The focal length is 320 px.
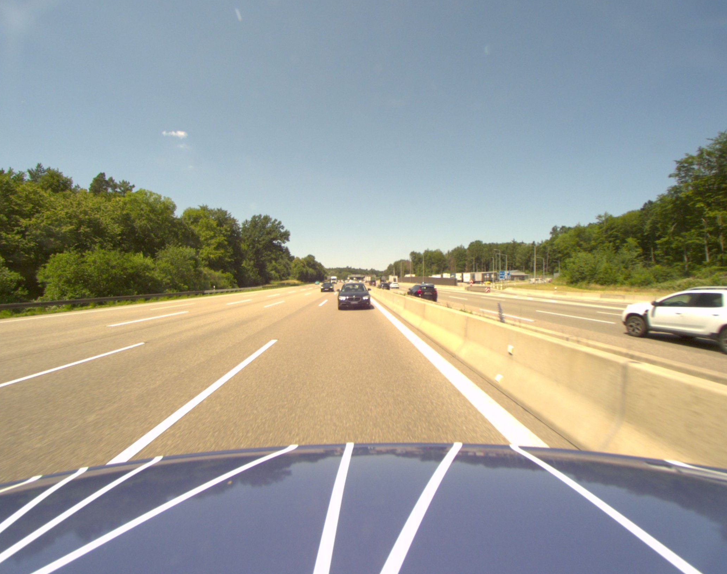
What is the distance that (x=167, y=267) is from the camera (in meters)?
43.8

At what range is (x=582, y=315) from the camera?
18.1 meters

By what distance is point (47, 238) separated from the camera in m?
34.1

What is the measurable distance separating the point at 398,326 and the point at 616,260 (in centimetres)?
7373

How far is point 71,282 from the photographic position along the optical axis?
27476mm

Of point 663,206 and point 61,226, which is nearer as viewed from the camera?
point 61,226

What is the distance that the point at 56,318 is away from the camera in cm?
1693

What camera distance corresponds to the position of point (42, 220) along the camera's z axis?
108 feet

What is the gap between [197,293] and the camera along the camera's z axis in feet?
130

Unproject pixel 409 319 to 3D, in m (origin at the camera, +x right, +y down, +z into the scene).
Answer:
(1.58, 1.16, 11.45)

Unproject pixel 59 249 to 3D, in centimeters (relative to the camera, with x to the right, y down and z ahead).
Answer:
(-3672, -446, 3665)

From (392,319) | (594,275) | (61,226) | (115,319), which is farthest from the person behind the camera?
(594,275)

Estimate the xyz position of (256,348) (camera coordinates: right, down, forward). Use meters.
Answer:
(-2.78, 1.58, 8.05)

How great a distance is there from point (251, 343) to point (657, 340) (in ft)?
41.4

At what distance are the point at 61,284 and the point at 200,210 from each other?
51.0 meters

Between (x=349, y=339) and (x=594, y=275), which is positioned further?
(x=594, y=275)

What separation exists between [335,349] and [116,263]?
34.8 m

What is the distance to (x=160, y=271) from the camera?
4151 centimetres

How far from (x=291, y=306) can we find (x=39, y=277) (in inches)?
1031

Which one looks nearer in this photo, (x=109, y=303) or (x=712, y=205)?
(x=109, y=303)

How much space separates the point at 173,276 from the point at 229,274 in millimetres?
21451

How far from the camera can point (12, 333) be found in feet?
38.3

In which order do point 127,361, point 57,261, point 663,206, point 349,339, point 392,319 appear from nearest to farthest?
point 127,361, point 349,339, point 392,319, point 57,261, point 663,206
